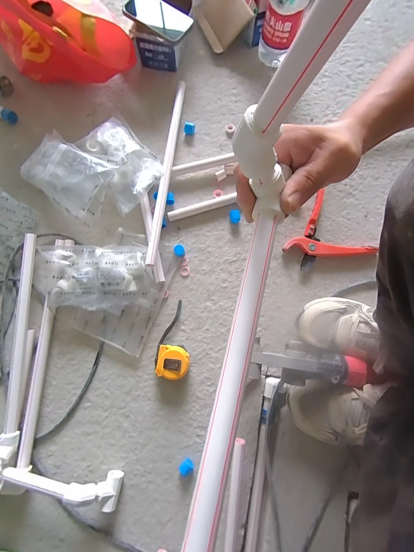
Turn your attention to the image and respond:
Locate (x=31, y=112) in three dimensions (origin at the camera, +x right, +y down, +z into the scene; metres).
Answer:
(-0.453, -0.422, 0.639)

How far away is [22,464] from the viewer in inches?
18.20

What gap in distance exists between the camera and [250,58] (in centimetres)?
66.0

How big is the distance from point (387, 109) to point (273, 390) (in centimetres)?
47.9

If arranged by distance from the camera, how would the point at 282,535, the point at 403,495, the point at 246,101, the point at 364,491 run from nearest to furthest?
the point at 403,495, the point at 364,491, the point at 282,535, the point at 246,101

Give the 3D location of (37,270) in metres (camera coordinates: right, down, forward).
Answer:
(-0.384, -0.014, 0.561)

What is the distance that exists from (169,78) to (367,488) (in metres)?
0.882

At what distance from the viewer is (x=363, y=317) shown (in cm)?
46.8

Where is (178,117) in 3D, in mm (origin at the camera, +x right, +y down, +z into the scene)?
(-67, -379, 590)

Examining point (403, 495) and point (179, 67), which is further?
point (179, 67)

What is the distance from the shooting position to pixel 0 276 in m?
0.549

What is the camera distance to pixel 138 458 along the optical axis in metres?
0.492

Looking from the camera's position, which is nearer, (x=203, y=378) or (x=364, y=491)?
(x=364, y=491)

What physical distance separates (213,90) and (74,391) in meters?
0.789

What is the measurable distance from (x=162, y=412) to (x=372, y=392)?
0.387 metres

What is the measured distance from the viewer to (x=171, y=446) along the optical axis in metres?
0.494

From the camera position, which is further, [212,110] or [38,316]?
[212,110]

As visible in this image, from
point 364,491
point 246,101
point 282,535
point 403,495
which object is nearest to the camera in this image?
point 403,495

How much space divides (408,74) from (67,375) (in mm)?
697

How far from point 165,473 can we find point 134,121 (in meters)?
0.800

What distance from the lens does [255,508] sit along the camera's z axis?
48.1cm

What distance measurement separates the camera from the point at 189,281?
21.72 inches

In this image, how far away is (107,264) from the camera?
51.3 cm
